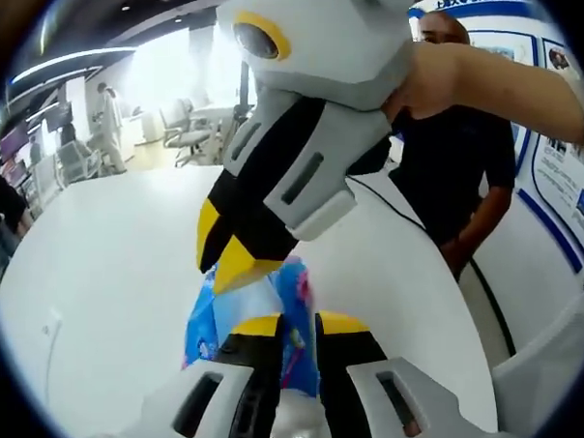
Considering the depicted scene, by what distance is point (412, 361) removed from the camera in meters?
0.134

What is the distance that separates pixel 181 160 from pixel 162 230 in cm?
241.3

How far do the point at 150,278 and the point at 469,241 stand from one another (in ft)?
2.470

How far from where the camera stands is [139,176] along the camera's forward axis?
42.8 centimetres

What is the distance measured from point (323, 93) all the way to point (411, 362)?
223mm

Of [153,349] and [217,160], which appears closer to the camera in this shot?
[153,349]

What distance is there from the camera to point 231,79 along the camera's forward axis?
11.002 ft

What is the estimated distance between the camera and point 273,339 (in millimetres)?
79

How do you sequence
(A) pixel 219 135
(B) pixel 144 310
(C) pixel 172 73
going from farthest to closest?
(C) pixel 172 73
(A) pixel 219 135
(B) pixel 144 310

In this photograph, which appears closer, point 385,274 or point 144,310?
point 144,310

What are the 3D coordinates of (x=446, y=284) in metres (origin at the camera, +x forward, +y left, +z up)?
(0.202, -0.202, -0.086)

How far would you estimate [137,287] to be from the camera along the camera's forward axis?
188 mm

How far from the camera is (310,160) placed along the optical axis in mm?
85

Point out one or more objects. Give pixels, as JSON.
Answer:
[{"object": "dark shirt", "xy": [458, 158]}, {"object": "smooth white table", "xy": [110, 282]}]

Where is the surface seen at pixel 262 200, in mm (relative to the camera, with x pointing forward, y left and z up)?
(100, 15, 9)

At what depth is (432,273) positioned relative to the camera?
21.9cm

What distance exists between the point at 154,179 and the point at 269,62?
1.553ft

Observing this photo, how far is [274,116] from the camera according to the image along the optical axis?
100 mm
